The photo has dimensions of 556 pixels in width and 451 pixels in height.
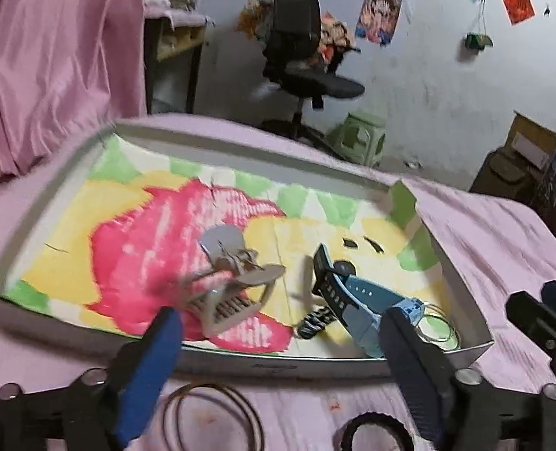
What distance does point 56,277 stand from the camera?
0.581 feet

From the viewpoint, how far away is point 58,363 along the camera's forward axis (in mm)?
136

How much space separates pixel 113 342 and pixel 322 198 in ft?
0.928

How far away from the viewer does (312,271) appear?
0.265 metres

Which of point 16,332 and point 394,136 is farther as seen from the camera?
point 394,136

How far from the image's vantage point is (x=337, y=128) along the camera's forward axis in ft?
6.765

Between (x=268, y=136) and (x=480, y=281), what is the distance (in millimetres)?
389

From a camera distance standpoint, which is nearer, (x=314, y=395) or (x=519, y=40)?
(x=314, y=395)

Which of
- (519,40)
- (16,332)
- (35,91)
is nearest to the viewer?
(16,332)

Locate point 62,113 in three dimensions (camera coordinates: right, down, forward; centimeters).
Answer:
(-47.2, -24.6, 57.1)

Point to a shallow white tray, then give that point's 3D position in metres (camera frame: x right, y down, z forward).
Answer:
(48, 196), at (-0.171, -0.021, 0.199)

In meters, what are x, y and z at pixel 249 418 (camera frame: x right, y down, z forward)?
(-0.015, 0.100, 0.147)

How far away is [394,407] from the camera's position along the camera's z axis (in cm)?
17.7

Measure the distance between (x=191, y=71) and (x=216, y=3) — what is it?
0.458 meters

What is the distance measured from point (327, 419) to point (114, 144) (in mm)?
315

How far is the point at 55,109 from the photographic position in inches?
21.29

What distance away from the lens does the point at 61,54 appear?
586 mm

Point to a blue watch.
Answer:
(361, 302)

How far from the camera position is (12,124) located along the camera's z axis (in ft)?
1.517
